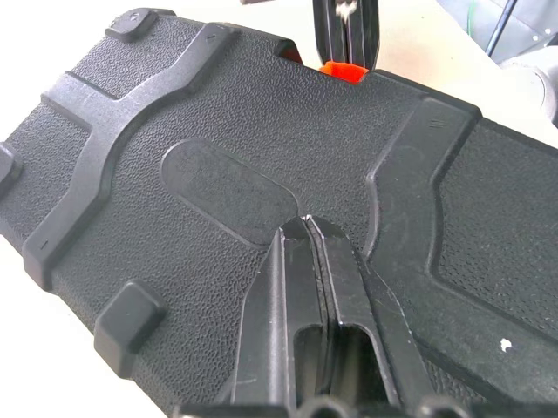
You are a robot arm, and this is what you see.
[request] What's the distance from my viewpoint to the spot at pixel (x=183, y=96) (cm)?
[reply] 14.2 cm.
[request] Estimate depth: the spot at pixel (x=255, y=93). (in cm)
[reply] 13.3 cm.
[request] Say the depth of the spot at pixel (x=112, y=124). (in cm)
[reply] 14.3 cm.
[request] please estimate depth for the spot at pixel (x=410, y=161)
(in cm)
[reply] 10.9 cm.
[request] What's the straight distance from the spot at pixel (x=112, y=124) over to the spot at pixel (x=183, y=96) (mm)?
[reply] 32 mm.
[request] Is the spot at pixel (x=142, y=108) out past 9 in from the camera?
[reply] No.
